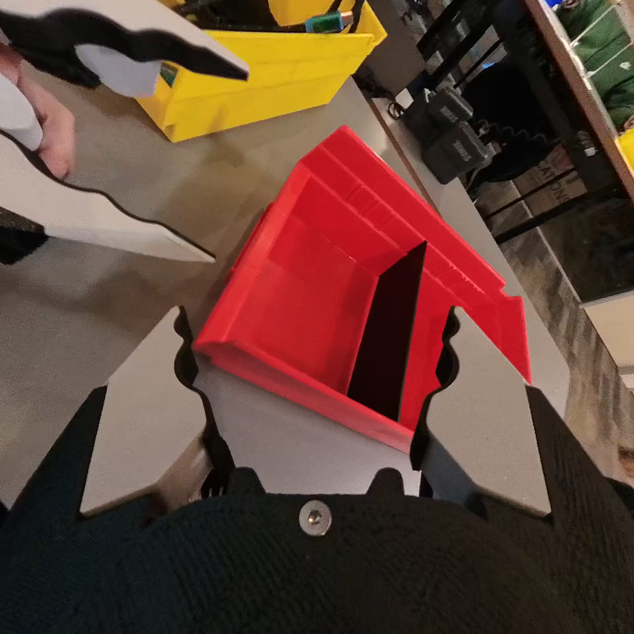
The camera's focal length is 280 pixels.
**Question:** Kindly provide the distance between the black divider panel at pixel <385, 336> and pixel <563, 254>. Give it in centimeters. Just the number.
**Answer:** 416.2

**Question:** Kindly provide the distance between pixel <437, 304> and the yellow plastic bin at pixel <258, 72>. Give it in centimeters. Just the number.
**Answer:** 31.0

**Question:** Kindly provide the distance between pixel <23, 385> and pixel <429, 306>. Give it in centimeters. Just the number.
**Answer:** 38.6

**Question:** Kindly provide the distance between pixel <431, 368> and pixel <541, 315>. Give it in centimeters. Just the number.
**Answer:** 291.3

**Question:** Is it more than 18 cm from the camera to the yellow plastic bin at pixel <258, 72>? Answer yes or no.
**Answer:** yes

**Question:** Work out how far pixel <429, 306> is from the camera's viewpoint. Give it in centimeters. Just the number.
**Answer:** 37.1

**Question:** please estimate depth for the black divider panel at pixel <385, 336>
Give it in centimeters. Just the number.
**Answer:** 27.3

